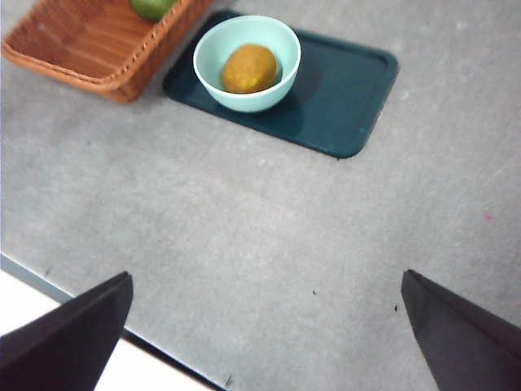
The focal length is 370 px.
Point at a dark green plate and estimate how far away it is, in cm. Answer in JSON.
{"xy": [328, 113], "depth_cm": 43.4}
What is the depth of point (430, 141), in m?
0.408
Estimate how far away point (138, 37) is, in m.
0.510
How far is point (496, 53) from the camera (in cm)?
45.3
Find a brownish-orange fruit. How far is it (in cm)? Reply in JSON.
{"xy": [250, 68], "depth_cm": 41.3}
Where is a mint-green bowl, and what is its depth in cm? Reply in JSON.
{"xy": [266, 32], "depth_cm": 44.0}
